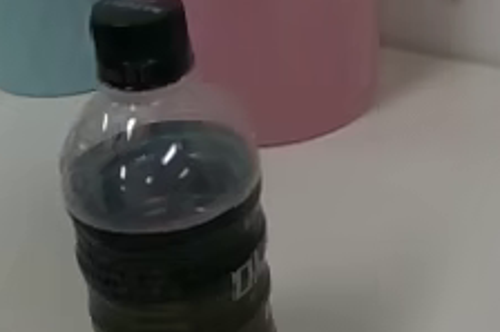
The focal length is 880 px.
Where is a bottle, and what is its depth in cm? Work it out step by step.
Position in the image: (164, 192)
Edges: (77, 249), (261, 212)
Size in the image = sqrt((261 - 77)^2 + (249 - 212)^2) = 188 px
Physical size: about 6.4 cm
Depth = focal length * physical size / size in the image = 880 * 6.4 / 188 = 30.0 cm
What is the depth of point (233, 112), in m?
0.300
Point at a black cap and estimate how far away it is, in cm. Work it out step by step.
Position in the image: (143, 38)
Edges: (95, 47), (186, 32)
Size in the image = sqrt((186 - 95)^2 + (47 - 32)^2) = 92 px
Physical size: about 2.8 cm
Depth = focal length * physical size / size in the image = 880 * 2.8 / 92 = 26.8 cm
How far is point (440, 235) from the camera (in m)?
0.446
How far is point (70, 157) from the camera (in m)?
0.289
